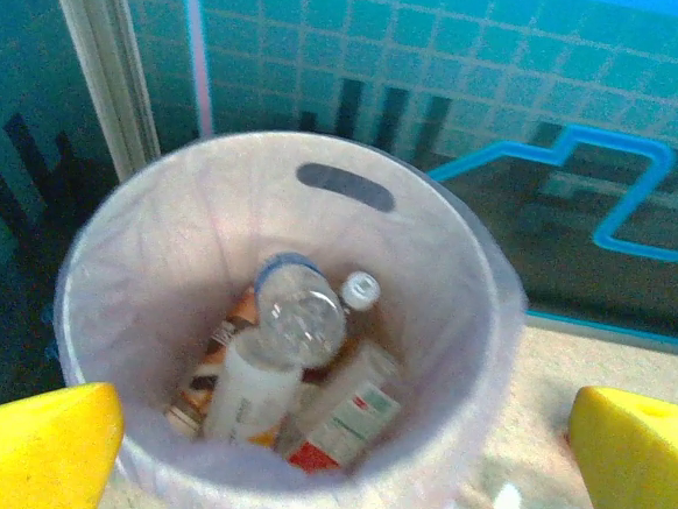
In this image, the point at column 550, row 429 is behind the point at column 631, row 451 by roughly forty-eight centimetres.
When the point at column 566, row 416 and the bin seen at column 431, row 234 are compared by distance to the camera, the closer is the bin seen at column 431, row 234.
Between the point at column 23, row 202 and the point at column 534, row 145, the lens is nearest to the point at column 23, row 202.
